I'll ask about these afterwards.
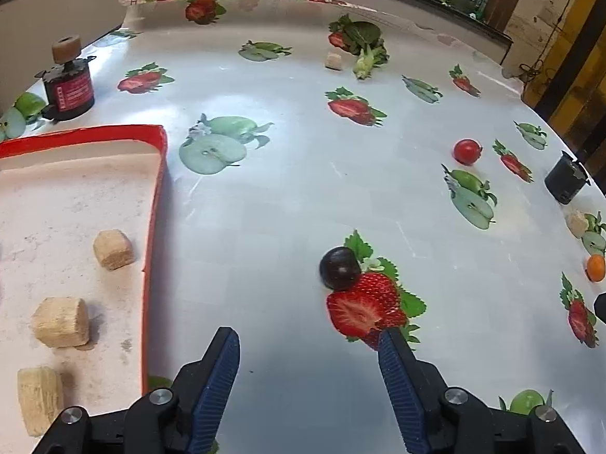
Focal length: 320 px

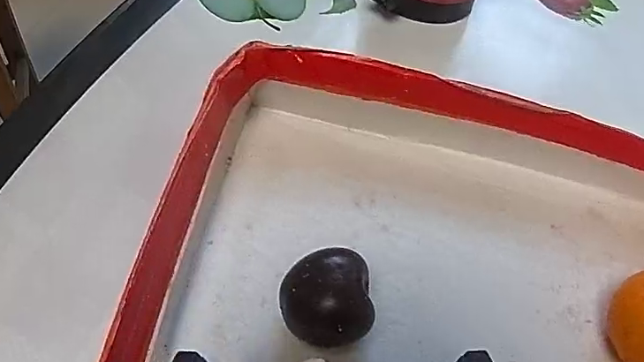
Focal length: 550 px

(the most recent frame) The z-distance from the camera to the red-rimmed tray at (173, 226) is 15cm.
